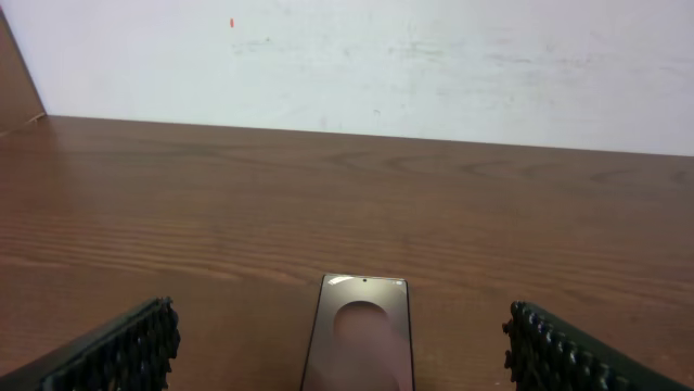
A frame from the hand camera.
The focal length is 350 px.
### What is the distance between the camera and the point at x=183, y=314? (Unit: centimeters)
The point at x=183, y=314 sits about 28.2 centimeters away.

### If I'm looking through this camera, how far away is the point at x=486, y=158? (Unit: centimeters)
I'd estimate 56.3 centimeters.

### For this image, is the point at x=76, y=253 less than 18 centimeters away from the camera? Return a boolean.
false

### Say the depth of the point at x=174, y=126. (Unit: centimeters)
Estimated at 59.6 centimeters.

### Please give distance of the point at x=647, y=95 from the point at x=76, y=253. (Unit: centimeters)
Somewhere around 81.5 centimeters.

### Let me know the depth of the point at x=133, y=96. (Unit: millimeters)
Looks like 578 millimeters.

